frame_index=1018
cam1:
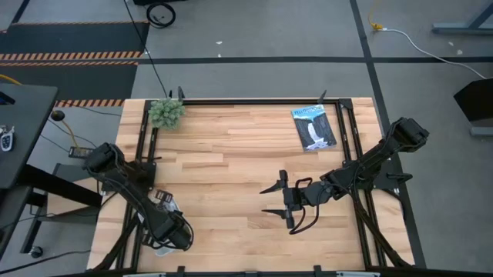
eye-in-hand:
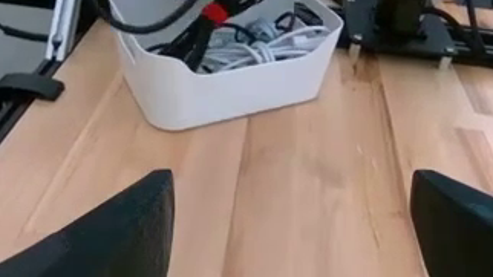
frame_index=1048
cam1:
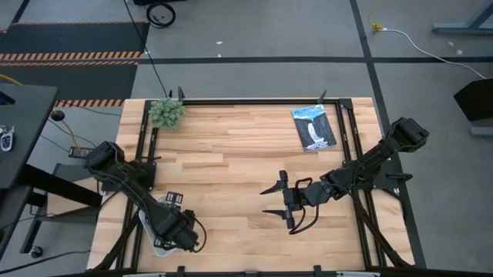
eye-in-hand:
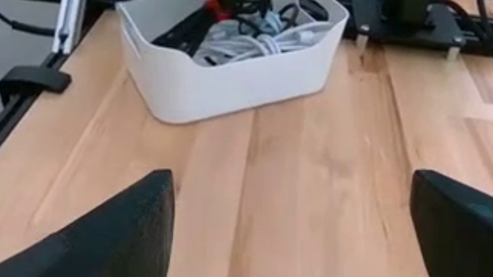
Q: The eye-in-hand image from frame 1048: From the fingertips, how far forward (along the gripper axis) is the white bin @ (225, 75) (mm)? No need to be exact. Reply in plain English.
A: Looks like 307 millimetres.
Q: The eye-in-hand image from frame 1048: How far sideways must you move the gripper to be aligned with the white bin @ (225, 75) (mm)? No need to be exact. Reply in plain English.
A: That's 34 millimetres left.
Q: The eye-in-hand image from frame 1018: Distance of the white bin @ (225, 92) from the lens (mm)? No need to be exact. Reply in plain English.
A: It's 434 millimetres away.
